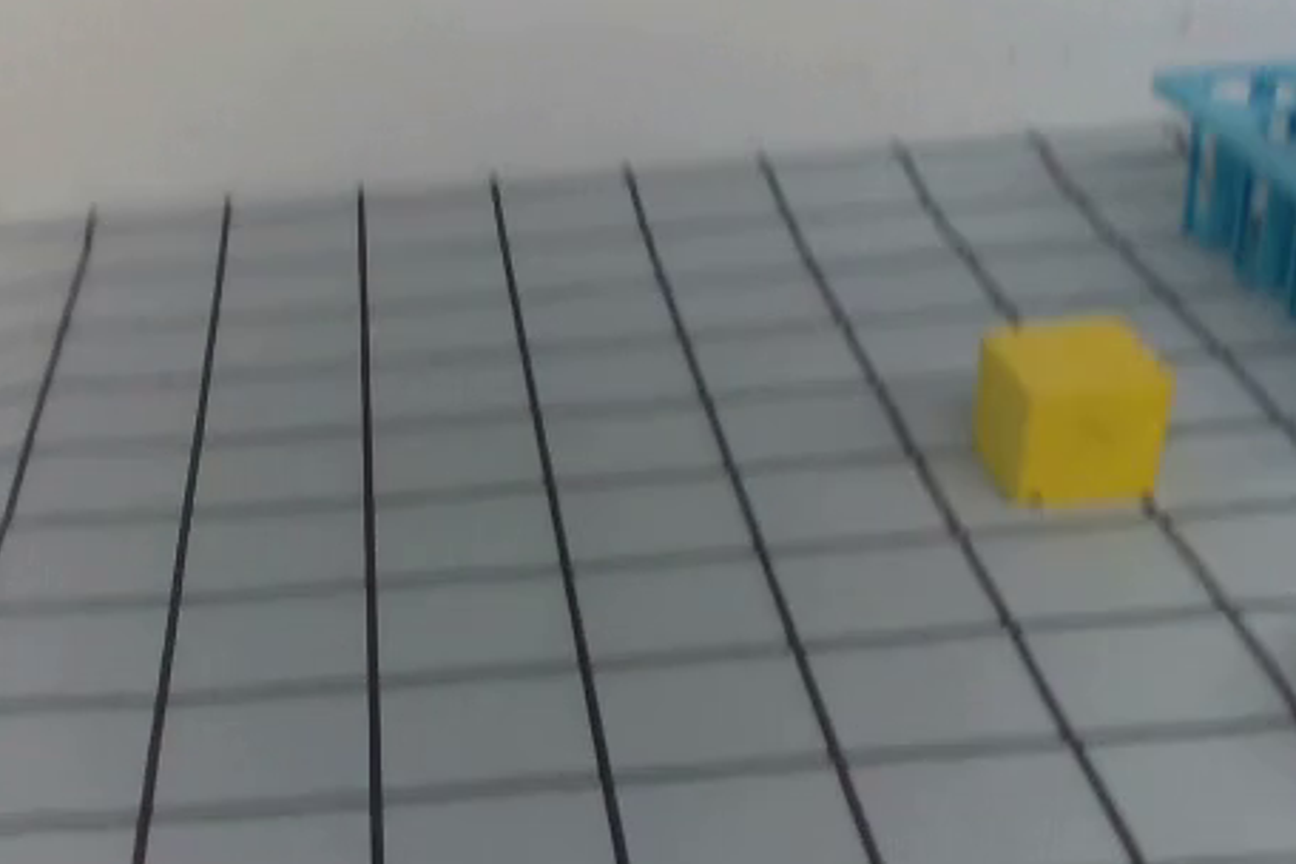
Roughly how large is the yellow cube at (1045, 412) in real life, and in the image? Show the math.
Real size ≈ 4.9 cm
Edges: (973, 412), (1169, 412)
Size in the image = 1169 − 973 = 196 px
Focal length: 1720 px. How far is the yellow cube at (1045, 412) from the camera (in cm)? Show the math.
Depth = focal length × real size ÷ size in the image = 1720 × 4.9 ÷ 196 = 43.0 cm
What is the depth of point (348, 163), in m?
0.647
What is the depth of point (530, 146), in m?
0.648
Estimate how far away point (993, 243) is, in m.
0.585
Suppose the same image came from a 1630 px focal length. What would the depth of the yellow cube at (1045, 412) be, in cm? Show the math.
Depth = focal length × real size ÷ size in the image = 1630 × 4.9 ÷ 196 = 40.8 cm
